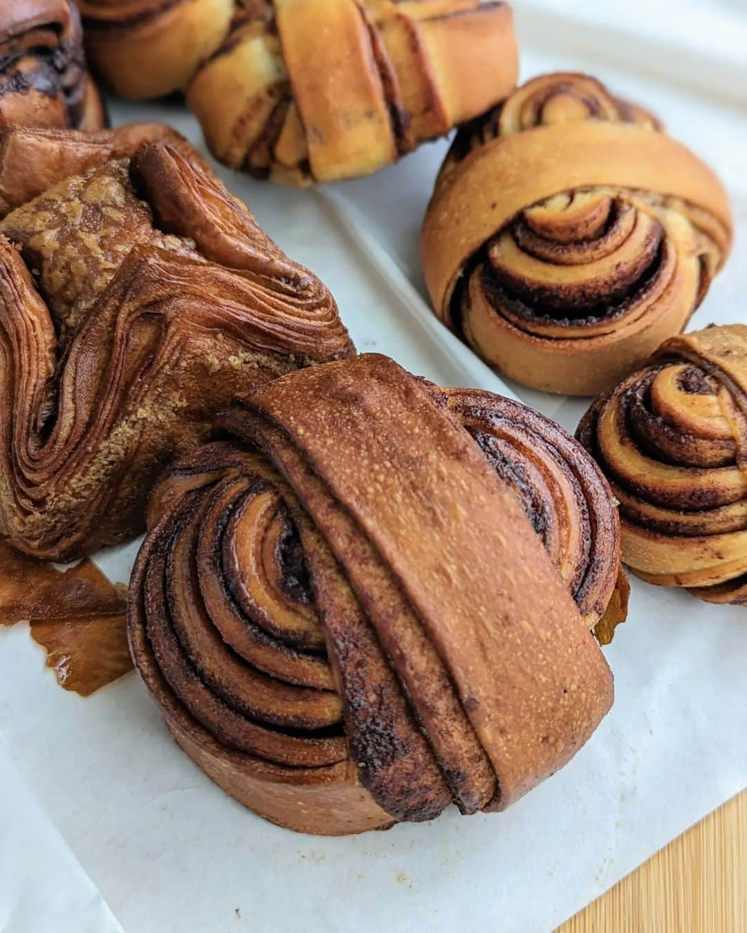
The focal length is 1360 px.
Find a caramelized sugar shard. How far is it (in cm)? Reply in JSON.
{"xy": [613, 611], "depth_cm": 33.5}
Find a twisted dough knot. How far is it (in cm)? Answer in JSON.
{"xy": [379, 598], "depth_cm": 26.8}
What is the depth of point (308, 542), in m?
0.276
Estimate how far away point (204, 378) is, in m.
0.321
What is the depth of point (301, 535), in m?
0.277
